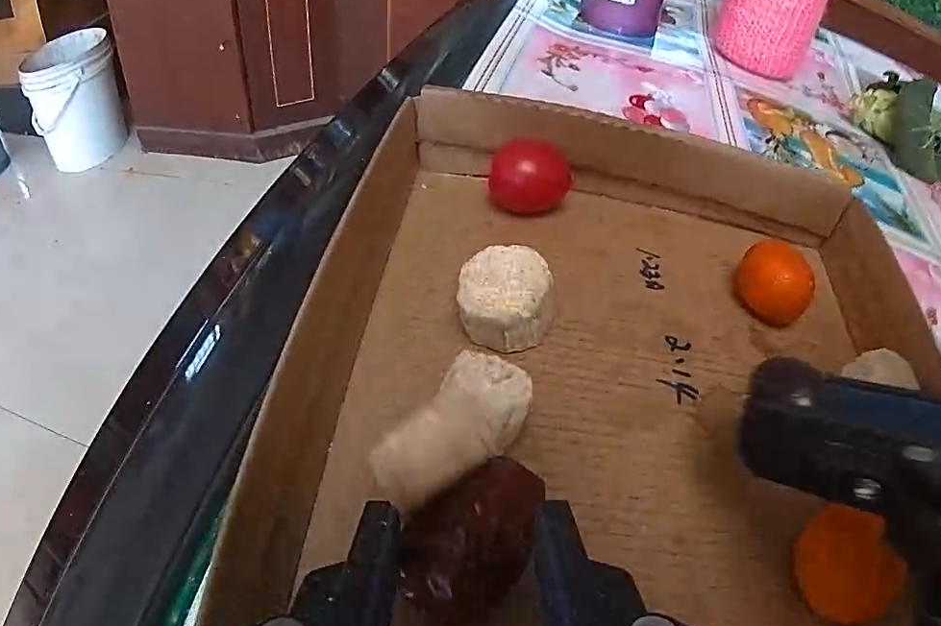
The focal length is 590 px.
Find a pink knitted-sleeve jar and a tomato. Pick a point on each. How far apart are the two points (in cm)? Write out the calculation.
Pink knitted-sleeve jar: at (772, 0), depth: about 32.6 cm
Tomato: at (527, 178), depth: about 21.5 cm
Gap across the image: about 27.5 cm
Depth gap = 32.6 - 21.5 = 11.1 cm
Straight-line distance = sqrt(gap across the image^2 + depth gap^2) = sqrt(27.5^2 + 11.1^2) = 29.7 cm
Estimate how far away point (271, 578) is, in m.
0.126
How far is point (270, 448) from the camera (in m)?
0.129
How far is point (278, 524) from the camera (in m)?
0.131
